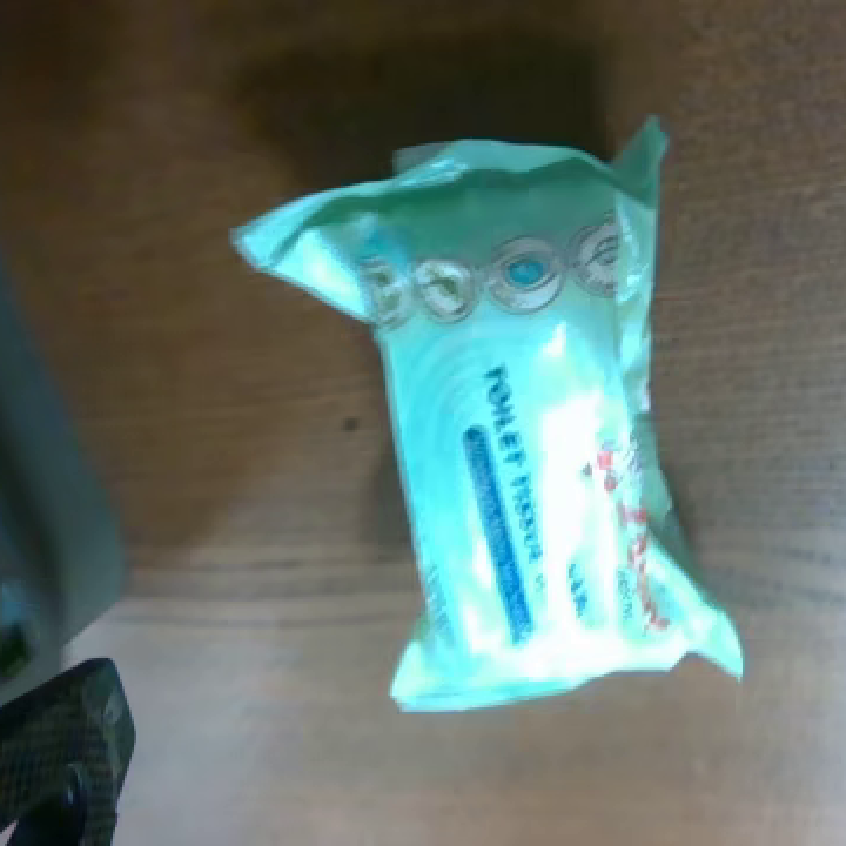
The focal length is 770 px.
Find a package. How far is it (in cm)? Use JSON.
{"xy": [485, 254], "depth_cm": 13.4}
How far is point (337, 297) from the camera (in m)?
0.151
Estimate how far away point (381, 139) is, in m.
0.165
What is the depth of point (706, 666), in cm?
19.9
